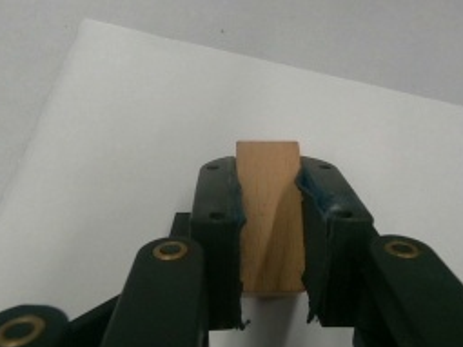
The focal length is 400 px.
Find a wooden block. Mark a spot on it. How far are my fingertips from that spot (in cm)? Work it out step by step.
Where the fingertips would meet: pixel (262, 201), depth ≈ 10.8 cm
Wooden block: pixel (267, 158), depth ≈ 10.2 cm
Ahead = object depth − fingertip depth = 10.2 − 10.8 = -0.6 cm
Right of the fingertips ≈ 0.1 cm
Down from the fingertips ≈ -1.1 cm
Straight-line distance = √(ahead² + right² + down²) = √((-0.6)² + 0.1² + (-1.1)²) = 1.3 cm
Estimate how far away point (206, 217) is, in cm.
8.2
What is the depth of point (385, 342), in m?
0.076
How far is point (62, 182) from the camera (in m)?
0.115
